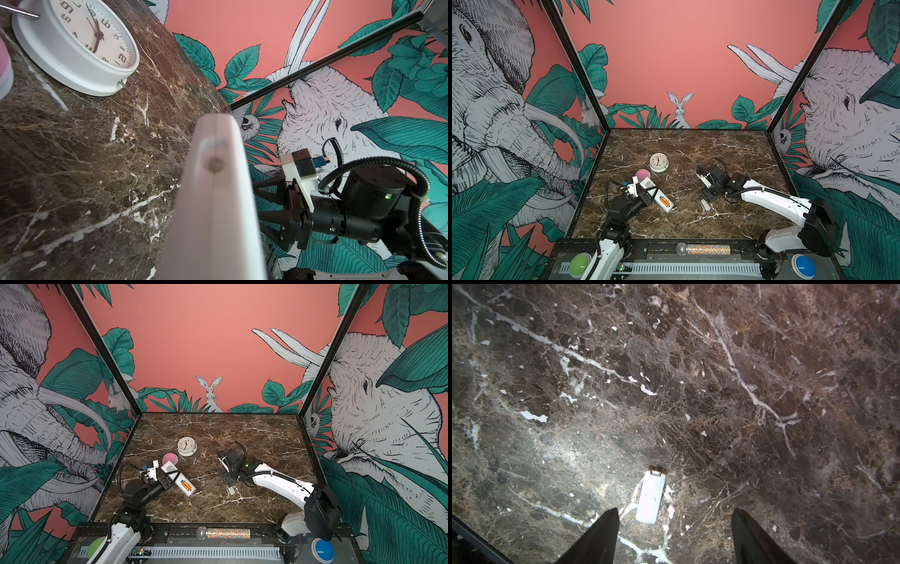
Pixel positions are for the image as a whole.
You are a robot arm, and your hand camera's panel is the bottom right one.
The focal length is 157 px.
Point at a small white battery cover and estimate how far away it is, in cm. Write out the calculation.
Location: (651, 497)
Edges: (644, 523), (656, 470)
Size in the image = √((656 − 644)² + (523 − 470)²) = 54 px
True size ≈ 6.3 cm
Distance from the camera = focal length × true size ÷ size in the image = 157 × 6.3 ÷ 54 = 18.3 cm
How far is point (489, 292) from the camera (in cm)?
17.9
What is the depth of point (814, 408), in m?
0.21
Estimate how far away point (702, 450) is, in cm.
19.8
